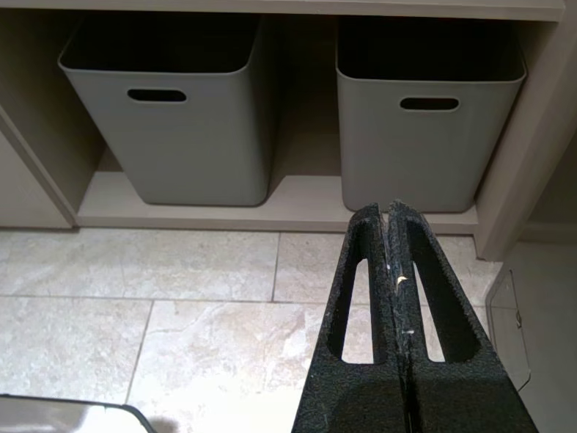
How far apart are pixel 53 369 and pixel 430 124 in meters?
0.674

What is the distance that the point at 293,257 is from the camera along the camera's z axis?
84.2 cm

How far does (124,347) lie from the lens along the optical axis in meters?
0.769

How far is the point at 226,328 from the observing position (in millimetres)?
774

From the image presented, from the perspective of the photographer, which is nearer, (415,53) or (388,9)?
(388,9)

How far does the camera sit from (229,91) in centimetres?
64.9

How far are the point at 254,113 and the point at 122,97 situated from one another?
0.178 metres

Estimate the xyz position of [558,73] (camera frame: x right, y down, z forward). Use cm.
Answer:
(29.7, -15.8, 49.0)

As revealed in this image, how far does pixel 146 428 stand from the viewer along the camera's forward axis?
1.521ft

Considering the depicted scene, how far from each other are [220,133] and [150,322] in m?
0.329

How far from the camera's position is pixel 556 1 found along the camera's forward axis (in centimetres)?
48.6

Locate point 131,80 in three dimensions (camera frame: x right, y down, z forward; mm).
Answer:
(-202, -177, 650)

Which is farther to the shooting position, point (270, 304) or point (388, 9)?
point (270, 304)

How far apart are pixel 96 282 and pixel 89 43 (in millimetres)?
384

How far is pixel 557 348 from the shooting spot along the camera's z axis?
45.9 centimetres

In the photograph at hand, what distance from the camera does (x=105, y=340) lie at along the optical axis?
779 mm

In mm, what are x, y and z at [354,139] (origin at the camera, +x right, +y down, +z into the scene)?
(97, -112, 684)

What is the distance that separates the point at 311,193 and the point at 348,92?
284mm

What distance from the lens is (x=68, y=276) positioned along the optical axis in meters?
0.856

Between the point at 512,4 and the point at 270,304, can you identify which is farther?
the point at 270,304

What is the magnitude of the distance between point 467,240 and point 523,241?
0.839 feet
